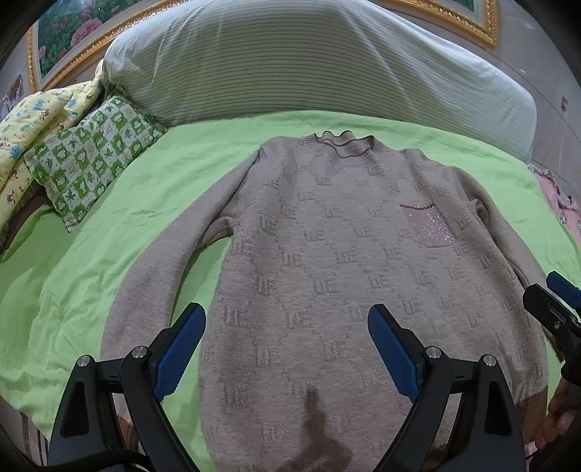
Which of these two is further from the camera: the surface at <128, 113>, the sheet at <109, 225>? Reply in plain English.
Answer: For the surface at <128, 113> versus the sheet at <109, 225>, the deeper object is the surface at <128, 113>.
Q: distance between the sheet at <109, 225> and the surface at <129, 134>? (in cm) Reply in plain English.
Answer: From the sheet at <109, 225> to the surface at <129, 134> it is 24.6cm.
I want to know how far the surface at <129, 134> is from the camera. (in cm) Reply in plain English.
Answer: The distance from the camera to the surface at <129, 134> comes out to 36.9cm.
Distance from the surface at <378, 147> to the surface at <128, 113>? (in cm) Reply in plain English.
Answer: The actual distance between the surface at <128, 113> and the surface at <378, 147> is close to 54.2cm.
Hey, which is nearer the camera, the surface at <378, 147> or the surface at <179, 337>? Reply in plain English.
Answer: Measured from the camera, the closer of the surface at <378, 147> and the surface at <179, 337> is the surface at <179, 337>.
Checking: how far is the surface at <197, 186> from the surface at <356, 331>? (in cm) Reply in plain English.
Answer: The segment joining the surface at <197, 186> and the surface at <356, 331> has a length of 30.5cm.
